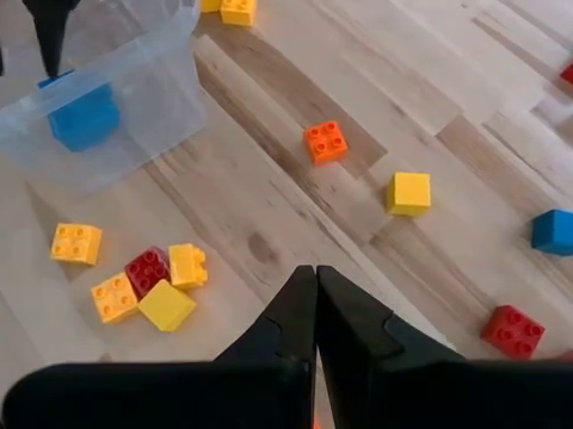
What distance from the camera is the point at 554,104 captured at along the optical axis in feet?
1.263

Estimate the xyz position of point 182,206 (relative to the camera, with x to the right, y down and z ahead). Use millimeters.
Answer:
(-97, -7, 359)

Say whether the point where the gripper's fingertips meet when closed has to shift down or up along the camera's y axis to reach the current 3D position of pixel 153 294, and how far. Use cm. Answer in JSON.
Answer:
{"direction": "down", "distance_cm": 4.5}

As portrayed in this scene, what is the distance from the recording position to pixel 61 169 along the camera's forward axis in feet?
1.000

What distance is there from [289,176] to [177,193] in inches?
4.20

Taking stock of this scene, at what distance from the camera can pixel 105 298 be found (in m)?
0.314

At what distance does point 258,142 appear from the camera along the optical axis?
14.85 inches

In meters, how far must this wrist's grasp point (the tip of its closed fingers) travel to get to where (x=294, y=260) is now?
0.234

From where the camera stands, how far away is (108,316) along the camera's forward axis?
0.310 meters

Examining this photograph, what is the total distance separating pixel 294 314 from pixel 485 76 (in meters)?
0.411

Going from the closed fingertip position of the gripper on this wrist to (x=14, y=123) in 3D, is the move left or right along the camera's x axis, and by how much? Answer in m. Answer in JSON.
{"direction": "left", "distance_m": 0.168}

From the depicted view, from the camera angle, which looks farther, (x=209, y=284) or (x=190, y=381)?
(x=209, y=284)

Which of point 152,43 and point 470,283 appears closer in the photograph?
point 152,43

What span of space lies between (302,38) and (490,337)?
13.29 inches

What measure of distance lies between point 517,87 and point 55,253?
46.3cm

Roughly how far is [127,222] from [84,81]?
0.510ft

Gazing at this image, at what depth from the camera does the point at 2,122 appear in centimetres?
21.8

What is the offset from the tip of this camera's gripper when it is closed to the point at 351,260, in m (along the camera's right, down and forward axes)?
(0.048, 0.022, 0.233)

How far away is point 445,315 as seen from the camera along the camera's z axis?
0.327 meters

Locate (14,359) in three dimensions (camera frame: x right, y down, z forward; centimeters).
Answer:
(-22.9, 12.2, 32.0)

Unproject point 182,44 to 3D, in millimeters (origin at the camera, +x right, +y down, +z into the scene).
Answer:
(-72, -116, 263)

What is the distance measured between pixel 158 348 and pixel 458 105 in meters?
0.362

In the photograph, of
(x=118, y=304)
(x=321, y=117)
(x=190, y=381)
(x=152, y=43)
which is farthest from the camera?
(x=321, y=117)

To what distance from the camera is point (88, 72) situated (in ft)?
0.747

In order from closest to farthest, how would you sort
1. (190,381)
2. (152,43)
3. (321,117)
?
(190,381) → (152,43) → (321,117)

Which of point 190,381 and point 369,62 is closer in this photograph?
point 190,381

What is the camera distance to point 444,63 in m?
0.401
